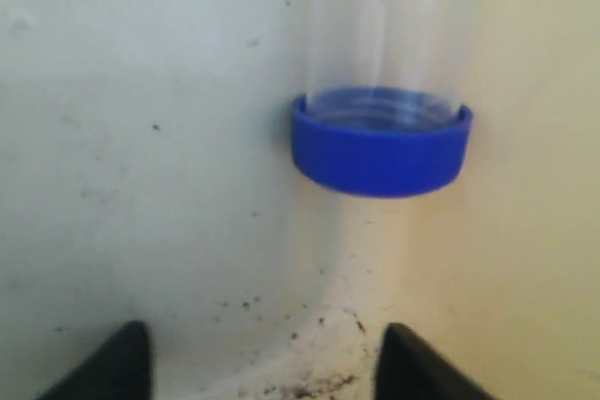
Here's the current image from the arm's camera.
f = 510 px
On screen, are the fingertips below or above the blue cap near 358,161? below
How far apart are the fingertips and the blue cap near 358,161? approximately 5.6 cm
